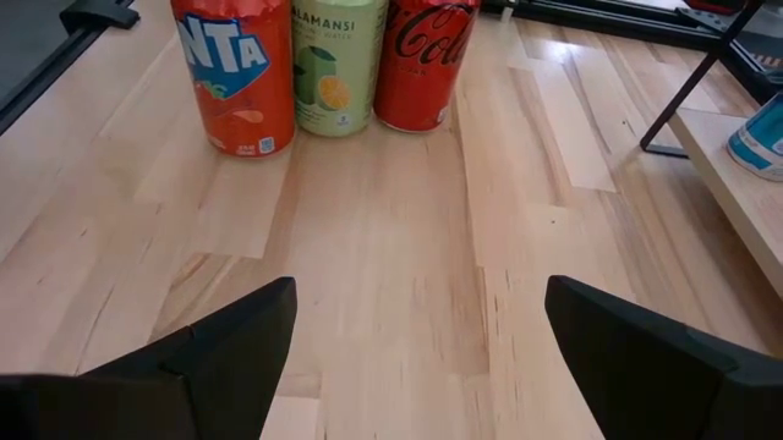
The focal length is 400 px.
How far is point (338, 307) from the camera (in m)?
0.235
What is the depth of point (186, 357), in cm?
6.3
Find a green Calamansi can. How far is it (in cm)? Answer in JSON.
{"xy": [337, 64], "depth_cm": 26.7}
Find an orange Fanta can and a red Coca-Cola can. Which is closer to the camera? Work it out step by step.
Orange Fanta can: pixel (235, 71), depth ≈ 23.3 cm
Red Coca-Cola can: pixel (423, 60), depth ≈ 28.3 cm
Comparison: 23.3 < 28.3
Answer: orange Fanta can
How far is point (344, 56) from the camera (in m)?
0.264
